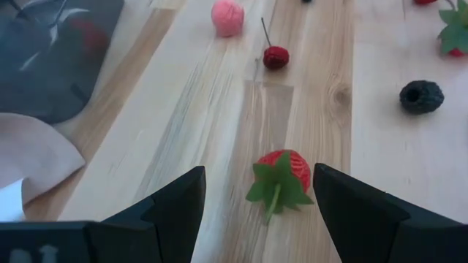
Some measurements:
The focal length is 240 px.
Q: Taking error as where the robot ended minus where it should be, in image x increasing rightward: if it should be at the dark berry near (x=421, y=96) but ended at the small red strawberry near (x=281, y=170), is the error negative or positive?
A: negative
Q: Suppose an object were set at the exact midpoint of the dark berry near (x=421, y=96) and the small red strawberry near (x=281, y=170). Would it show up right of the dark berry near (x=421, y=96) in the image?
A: no
